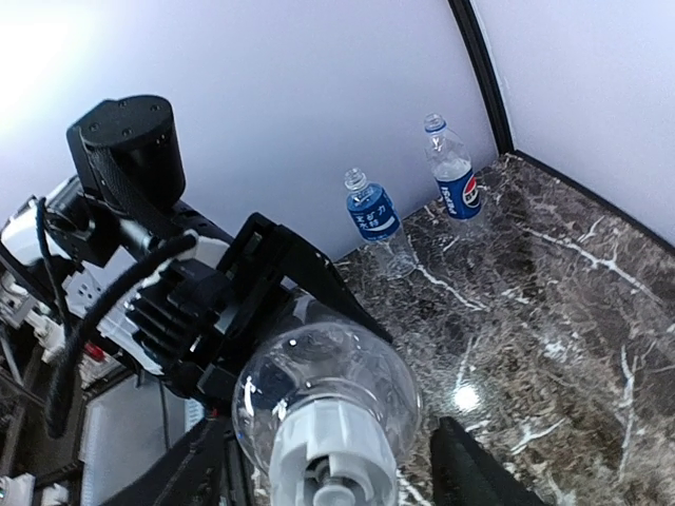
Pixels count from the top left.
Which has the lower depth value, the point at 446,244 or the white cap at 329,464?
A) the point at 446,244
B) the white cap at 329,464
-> B) the white cap at 329,464
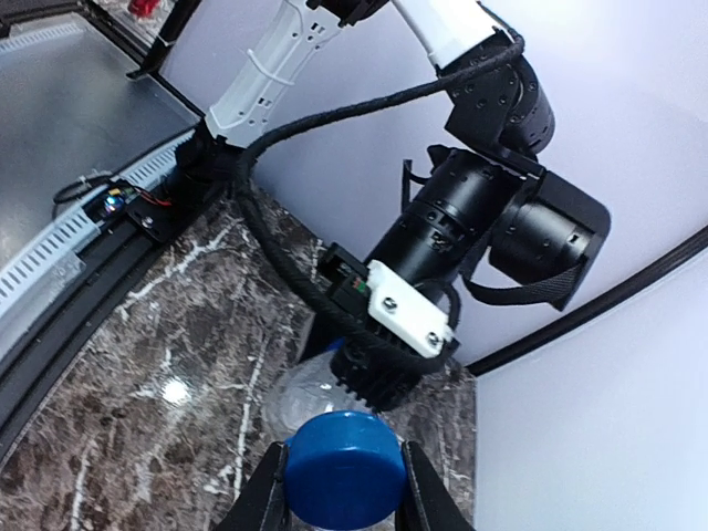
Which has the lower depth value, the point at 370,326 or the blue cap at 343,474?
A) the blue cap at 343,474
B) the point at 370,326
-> A) the blue cap at 343,474
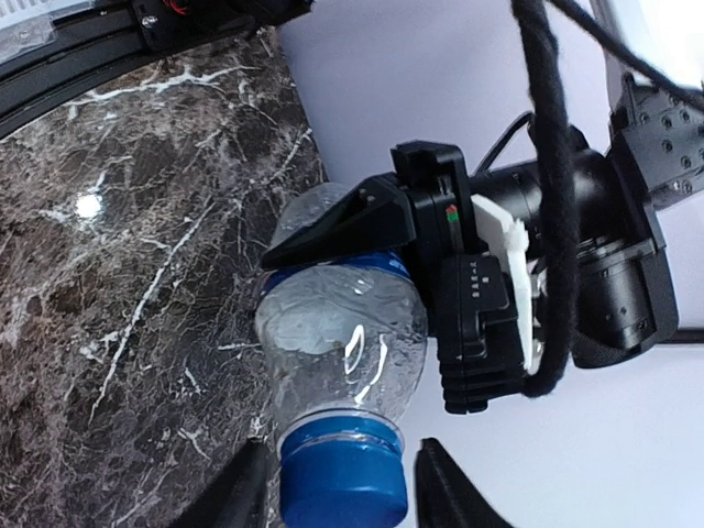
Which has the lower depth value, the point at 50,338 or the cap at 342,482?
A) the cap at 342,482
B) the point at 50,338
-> A) the cap at 342,482
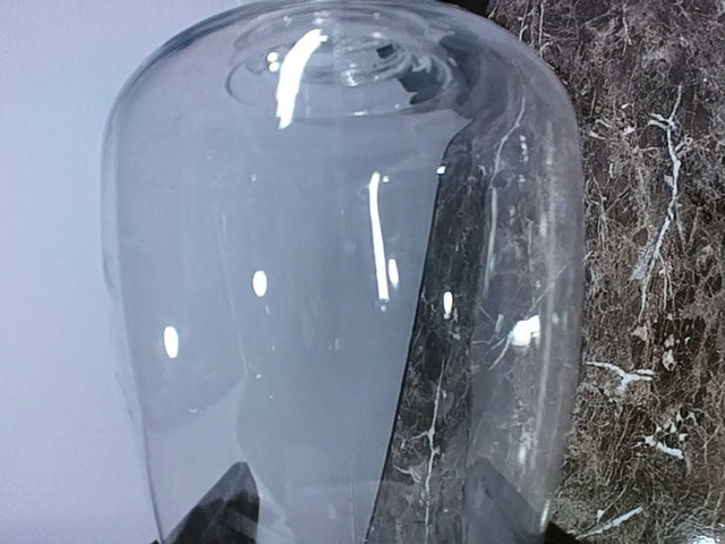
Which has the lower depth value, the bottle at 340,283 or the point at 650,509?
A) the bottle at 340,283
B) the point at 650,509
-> B) the point at 650,509
